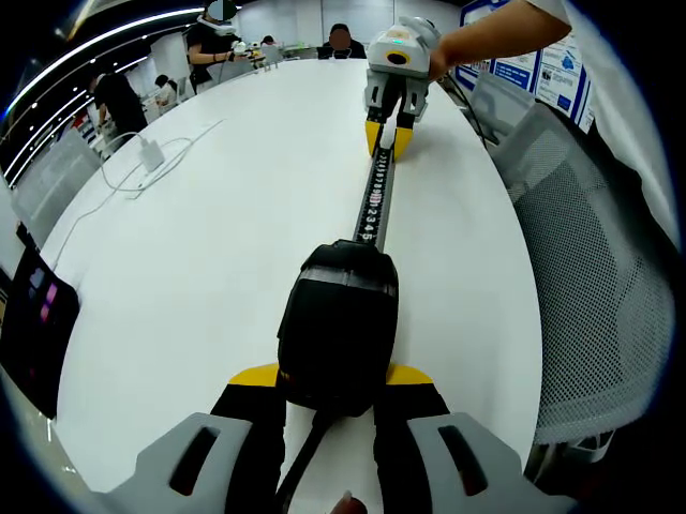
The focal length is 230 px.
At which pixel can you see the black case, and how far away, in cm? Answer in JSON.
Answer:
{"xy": [339, 321], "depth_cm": 7.2}

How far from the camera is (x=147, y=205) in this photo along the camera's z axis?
0.823 feet

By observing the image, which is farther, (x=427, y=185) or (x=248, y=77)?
(x=248, y=77)

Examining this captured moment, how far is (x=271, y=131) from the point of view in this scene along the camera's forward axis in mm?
345

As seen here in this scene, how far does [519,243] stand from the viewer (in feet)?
0.665

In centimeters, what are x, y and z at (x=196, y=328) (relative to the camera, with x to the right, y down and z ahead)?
(-11.7, 5.7, 15.6)

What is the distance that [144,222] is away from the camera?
0.753 ft

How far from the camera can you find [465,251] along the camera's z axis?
0.648 feet

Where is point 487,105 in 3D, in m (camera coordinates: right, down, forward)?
(1.016, -1.045, 1.010)

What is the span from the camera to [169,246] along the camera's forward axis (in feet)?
0.668

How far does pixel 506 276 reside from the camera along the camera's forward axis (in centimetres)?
18.1

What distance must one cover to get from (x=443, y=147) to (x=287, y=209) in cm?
27.6

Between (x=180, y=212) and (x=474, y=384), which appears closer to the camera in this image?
(x=474, y=384)

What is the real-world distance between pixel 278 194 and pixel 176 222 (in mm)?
135

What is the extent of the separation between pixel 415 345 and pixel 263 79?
109.3 cm

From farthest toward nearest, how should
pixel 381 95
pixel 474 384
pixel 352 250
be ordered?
pixel 381 95, pixel 474 384, pixel 352 250

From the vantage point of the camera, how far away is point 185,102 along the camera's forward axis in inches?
27.78

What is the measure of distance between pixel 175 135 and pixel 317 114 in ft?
1.279
